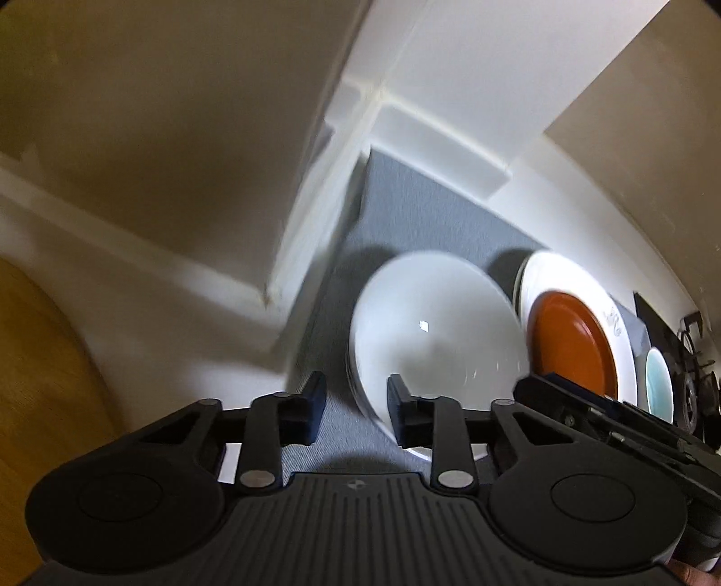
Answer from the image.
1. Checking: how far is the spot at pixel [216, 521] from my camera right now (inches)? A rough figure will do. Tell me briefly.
Relative to the camera, the spot at pixel [216, 521] sits at a depth of 2 in.
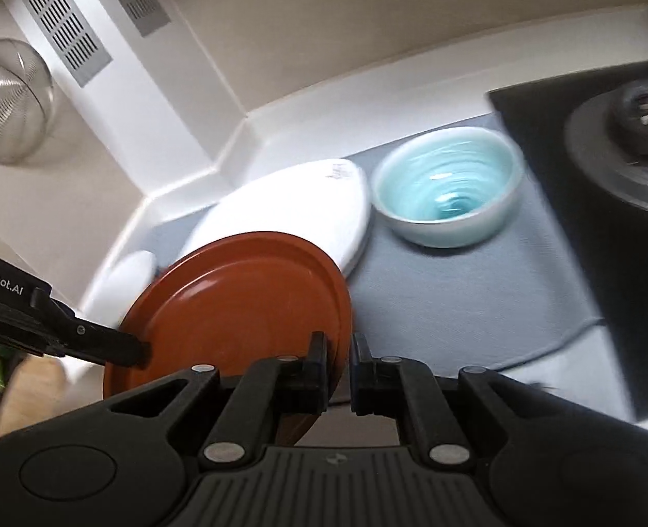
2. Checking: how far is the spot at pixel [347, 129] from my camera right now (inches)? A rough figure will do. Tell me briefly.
Relative to the camera, the spot at pixel [347, 129] sits at a depth of 20 in.
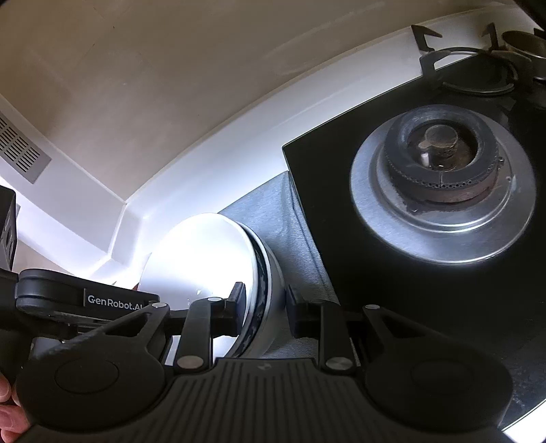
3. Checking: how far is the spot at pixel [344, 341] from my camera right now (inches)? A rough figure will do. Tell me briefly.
Relative to the camera, the spot at pixel [344, 341] sits at a depth of 3 in.
